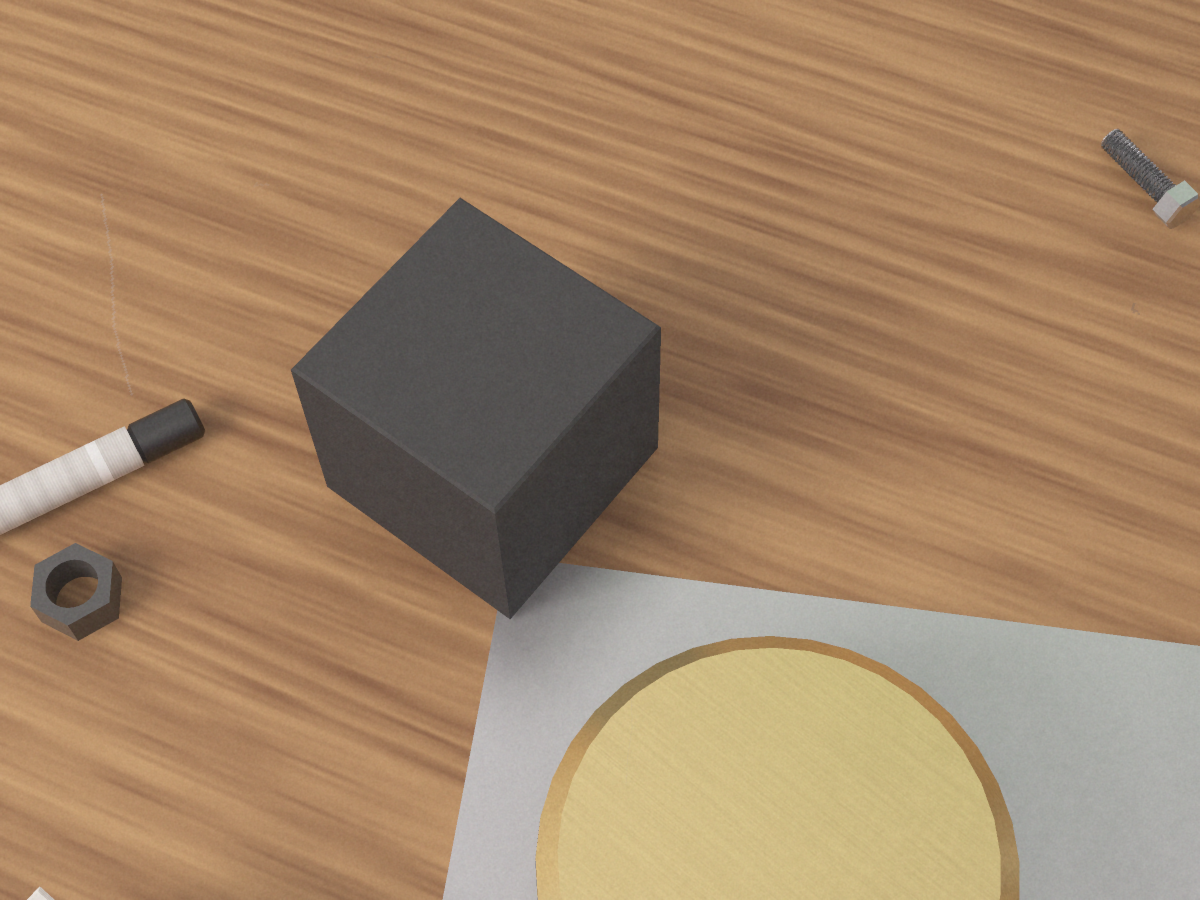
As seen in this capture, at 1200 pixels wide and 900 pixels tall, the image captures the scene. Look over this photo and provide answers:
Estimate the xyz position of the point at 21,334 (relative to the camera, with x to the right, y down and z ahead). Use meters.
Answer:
(-0.130, -0.026, 0.424)

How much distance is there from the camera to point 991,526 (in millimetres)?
398

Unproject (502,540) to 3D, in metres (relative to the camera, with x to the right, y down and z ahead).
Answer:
(-0.018, 0.017, 0.356)

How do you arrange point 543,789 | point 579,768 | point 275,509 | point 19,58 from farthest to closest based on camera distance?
point 19,58 → point 275,509 → point 543,789 → point 579,768

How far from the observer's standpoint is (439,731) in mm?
379

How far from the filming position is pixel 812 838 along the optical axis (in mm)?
330

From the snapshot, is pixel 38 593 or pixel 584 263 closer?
pixel 38 593

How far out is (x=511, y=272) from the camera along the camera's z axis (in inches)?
14.50

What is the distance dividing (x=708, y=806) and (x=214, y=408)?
150 mm

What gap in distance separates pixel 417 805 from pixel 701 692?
0.067 metres

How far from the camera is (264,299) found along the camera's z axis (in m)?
0.428

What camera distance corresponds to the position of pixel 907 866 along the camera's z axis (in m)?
0.328

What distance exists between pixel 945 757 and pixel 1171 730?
2.54 inches

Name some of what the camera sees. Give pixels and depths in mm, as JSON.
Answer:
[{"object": "nut", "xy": [67, 571], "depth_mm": 392}, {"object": "bolt", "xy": [1152, 180], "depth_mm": 431}]

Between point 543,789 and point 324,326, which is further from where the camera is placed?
point 324,326

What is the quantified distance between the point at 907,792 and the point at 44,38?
282mm

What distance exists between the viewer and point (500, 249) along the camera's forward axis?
37.1 centimetres

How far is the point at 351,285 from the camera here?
1.408 feet
